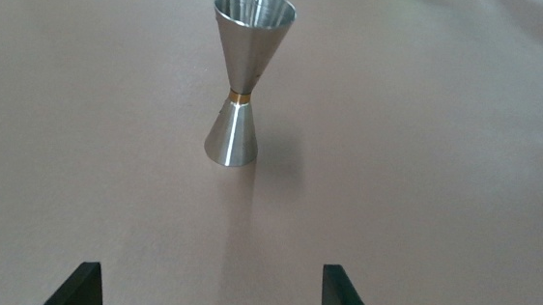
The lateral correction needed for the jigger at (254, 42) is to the right.
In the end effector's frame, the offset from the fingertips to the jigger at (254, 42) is 0.020 m to the right, 0.106 m up and 0.050 m forward.
